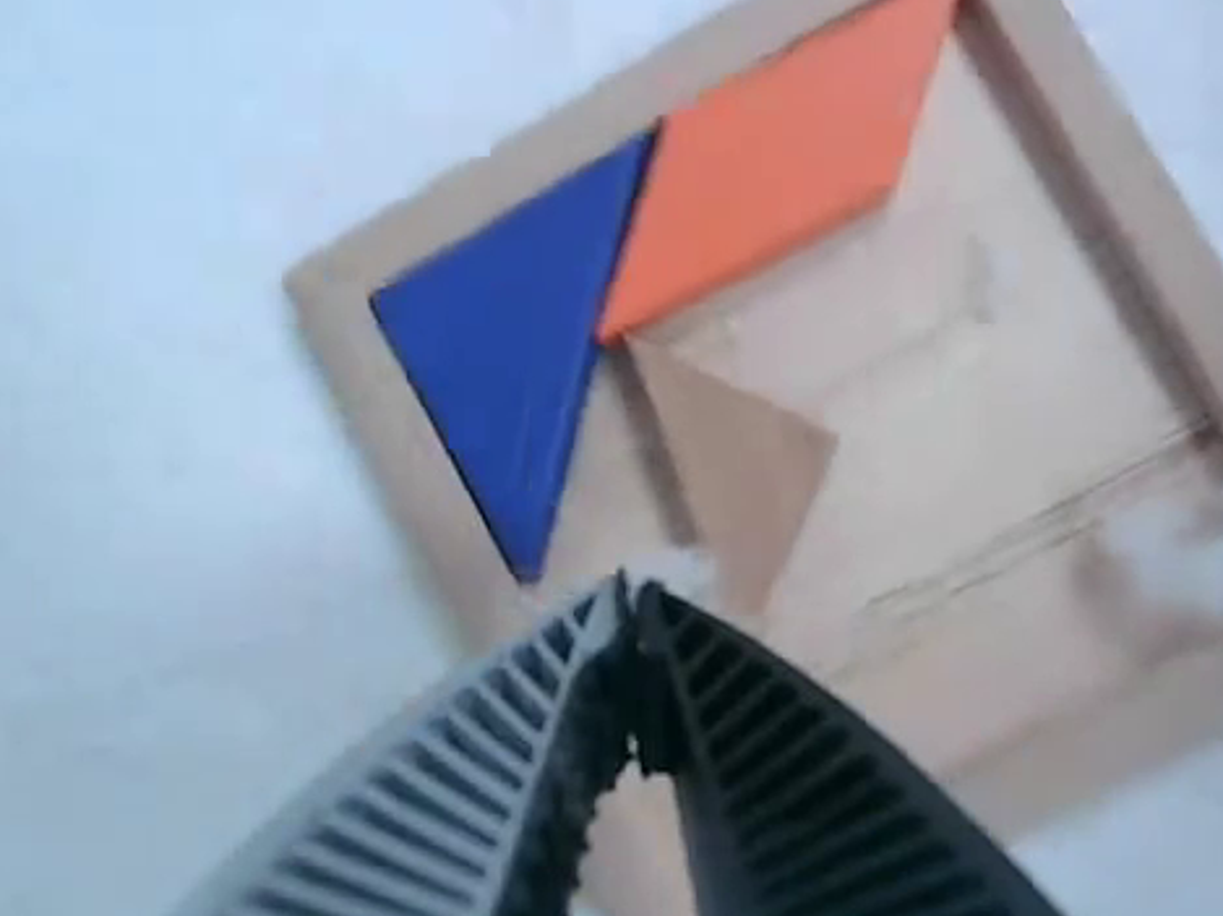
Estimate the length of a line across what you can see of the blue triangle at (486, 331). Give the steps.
True size ≈ 3.5 cm
Edges: (370, 301), (593, 359)
Apparent size = √((593 - 370)² + (359 - 301)²) = 230 px
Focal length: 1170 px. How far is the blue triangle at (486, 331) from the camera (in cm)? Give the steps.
Depth = focal length · true size / apparent size = 1170 · 3.5 / 230 = 17.8 cm
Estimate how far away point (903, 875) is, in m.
0.088
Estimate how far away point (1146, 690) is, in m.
0.170
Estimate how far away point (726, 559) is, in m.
0.176
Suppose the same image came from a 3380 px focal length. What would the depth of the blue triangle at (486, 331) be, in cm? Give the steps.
Depth = focal length · true size / apparent size = 3380 · 3.5 / 230 = 51.4 cm
